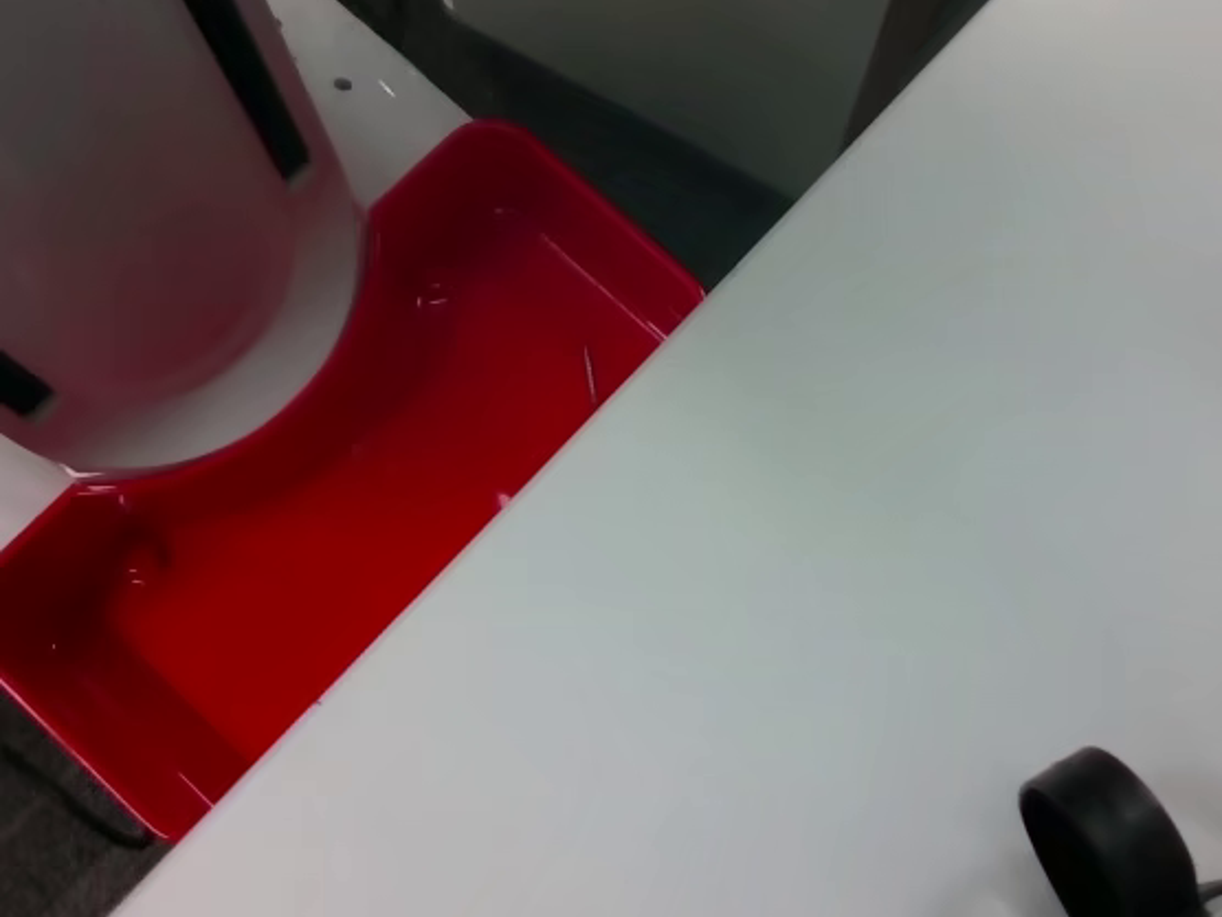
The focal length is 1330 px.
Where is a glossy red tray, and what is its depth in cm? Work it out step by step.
Position in the image: (332, 548)
Endpoints: (53, 734), (588, 187)
Size in the image = √((588 - 53)² + (734 - 187)²) = 765 px
True size ≈ 36.9 cm
Distance from the camera = focal length × true size / size in the image = 1330 × 36.9 / 765 = 64.2 cm
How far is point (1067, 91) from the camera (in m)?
0.234
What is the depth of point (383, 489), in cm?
70.8
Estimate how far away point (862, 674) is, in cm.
20.7
